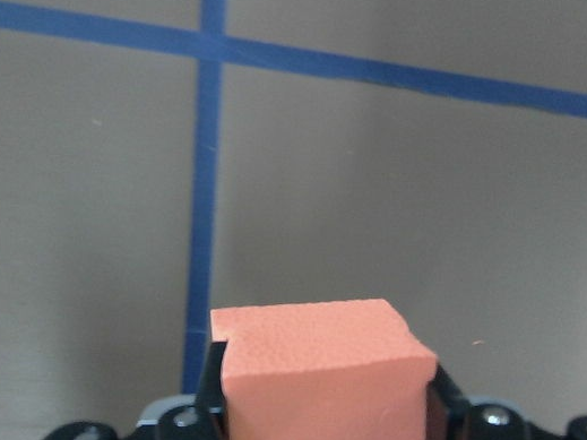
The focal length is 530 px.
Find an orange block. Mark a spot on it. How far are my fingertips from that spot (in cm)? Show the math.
Where the fingertips would meet: at (319, 372), depth ≈ 15.9 cm
Orange block: at (324, 380), depth ≈ 12.6 cm
Forward = object depth - fingertip depth = 12.6 - 15.9 = -3.3 cm
Right of the fingertips ≈ -0.1 cm
Down from the fingertips ≈ -0.6 cm
Total distance = √(forward² + right² + down²) = √((-3.3)² + (-0.1)² + (-0.6)²) = 3.4 cm
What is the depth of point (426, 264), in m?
0.219
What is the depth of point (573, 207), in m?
0.221
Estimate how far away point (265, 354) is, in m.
0.133
